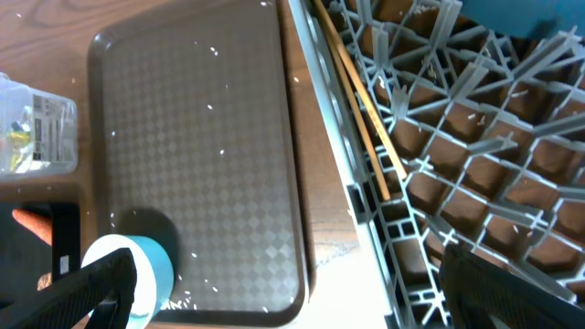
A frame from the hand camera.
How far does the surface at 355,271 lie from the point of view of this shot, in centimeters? 31.0 cm.
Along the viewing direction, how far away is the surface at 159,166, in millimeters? 395 mm.
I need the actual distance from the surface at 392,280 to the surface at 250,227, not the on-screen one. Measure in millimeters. 164 mm.
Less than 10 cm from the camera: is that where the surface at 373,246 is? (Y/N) N.
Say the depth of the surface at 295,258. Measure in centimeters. 32.8 cm.
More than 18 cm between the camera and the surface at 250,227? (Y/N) Y.
